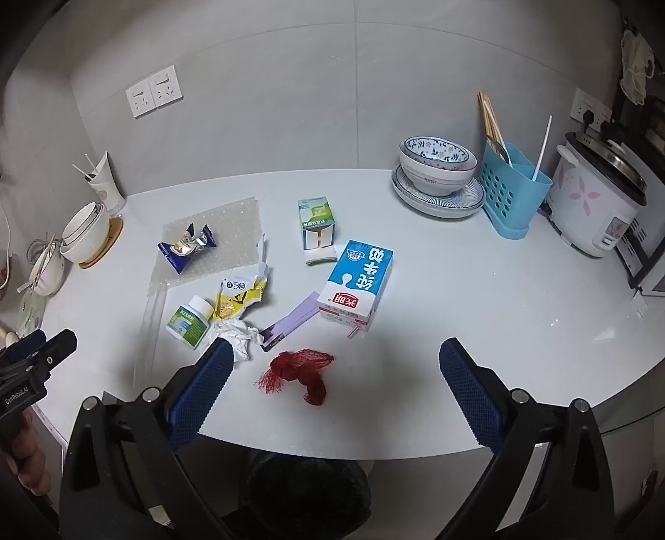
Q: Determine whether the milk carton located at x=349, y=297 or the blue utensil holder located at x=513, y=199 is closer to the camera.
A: Of the milk carton located at x=349, y=297 and the blue utensil holder located at x=513, y=199, the lower depth value goes to the milk carton.
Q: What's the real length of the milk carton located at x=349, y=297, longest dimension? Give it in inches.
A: A ruler laid along the milk carton located at x=349, y=297 would read about 4.4 inches.
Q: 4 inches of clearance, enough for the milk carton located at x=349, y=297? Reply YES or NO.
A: YES
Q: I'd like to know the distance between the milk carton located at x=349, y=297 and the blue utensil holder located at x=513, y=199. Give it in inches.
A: The Euclidean distance from the milk carton located at x=349, y=297 to the blue utensil holder located at x=513, y=199 measures 13.1 inches.
